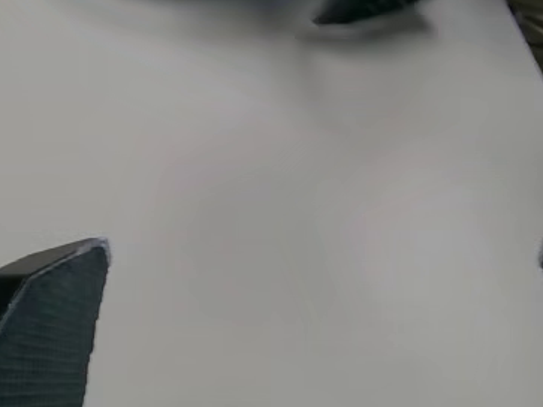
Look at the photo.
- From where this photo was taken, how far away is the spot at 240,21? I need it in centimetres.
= 27.0
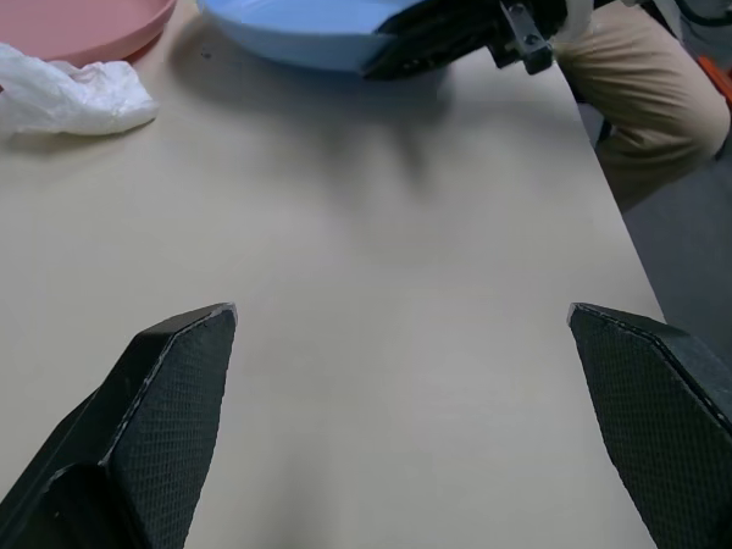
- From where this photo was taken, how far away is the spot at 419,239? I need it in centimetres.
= 23.9
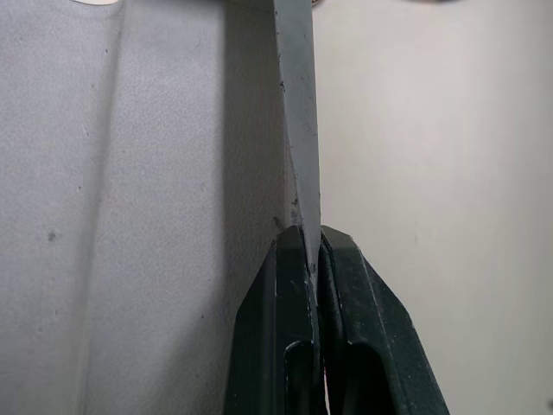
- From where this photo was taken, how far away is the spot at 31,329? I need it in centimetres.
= 9.8
